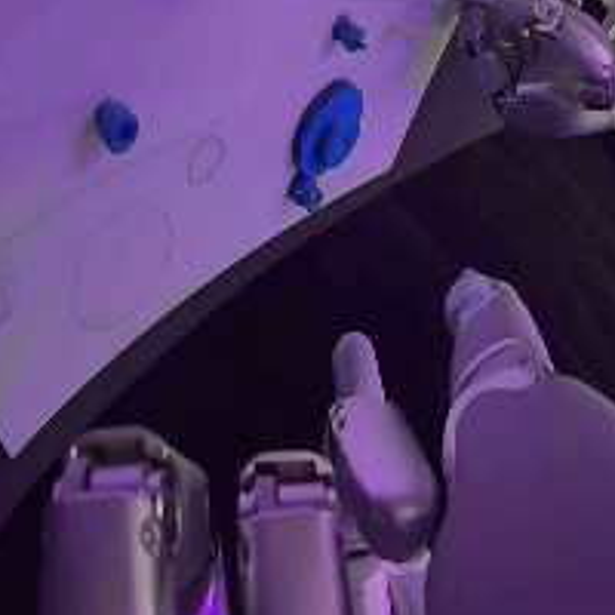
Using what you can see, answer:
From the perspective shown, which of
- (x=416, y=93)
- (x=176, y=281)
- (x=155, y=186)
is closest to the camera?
(x=155, y=186)

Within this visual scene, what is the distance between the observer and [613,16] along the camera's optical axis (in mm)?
1239

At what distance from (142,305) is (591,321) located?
1.087 m

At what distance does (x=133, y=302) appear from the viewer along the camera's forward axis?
9.97 inches

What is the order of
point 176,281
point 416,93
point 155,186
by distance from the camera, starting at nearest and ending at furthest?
point 155,186
point 176,281
point 416,93

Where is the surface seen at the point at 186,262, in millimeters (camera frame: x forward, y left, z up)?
(277, 79, 24)

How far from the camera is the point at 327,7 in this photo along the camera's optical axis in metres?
0.229

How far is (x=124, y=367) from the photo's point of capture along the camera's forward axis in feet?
1.001

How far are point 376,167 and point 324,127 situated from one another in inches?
6.31

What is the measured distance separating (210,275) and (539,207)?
3.606 feet

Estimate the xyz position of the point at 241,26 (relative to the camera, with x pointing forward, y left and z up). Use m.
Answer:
(0.192, 0.037, 0.105)

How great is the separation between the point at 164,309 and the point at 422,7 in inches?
9.74

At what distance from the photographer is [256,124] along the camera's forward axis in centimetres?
25.3

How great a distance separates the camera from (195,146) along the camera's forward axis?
0.736 ft

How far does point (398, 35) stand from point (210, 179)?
0.534 feet

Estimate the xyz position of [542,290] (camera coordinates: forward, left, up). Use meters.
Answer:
(0.890, -0.550, 0.052)

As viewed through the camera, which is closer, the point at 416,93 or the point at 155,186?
the point at 155,186

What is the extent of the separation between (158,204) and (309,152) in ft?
0.359

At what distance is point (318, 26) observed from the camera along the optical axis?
23.4cm

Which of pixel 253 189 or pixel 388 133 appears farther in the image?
pixel 388 133

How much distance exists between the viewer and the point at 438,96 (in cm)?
43.8

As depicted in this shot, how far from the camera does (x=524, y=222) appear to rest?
994 mm

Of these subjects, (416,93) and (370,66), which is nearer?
(370,66)
